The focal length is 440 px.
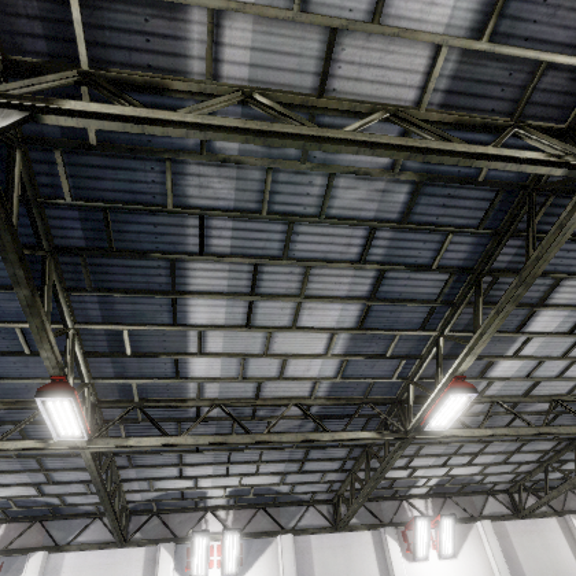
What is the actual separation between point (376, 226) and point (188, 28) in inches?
158

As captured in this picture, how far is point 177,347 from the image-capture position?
9.30 m

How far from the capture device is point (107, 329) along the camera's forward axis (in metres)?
8.68

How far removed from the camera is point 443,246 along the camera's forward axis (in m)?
7.80

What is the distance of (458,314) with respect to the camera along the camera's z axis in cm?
912

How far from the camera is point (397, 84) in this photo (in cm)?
570

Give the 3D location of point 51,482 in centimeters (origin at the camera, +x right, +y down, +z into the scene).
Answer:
(-706, 578, 1334)

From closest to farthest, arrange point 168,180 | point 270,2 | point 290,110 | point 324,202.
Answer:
point 270,2
point 290,110
point 168,180
point 324,202

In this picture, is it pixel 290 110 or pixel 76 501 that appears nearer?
pixel 290 110

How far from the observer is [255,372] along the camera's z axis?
1025cm

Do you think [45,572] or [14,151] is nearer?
[14,151]

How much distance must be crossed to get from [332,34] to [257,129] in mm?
1582

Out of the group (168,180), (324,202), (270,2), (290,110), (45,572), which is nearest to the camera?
(270,2)

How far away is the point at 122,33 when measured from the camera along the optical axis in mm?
5010

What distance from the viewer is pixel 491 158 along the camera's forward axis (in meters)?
5.28

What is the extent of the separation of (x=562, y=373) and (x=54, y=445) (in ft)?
41.2

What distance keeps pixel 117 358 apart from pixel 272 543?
408 inches

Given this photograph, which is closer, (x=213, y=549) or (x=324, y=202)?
(x=324, y=202)

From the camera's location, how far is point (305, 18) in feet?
16.4

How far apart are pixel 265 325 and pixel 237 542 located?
973 cm

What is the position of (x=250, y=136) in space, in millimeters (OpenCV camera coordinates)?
(-411, -1668, 4803)

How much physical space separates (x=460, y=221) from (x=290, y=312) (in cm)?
360

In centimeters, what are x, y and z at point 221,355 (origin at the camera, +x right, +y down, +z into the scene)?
(-143, 146, 953)
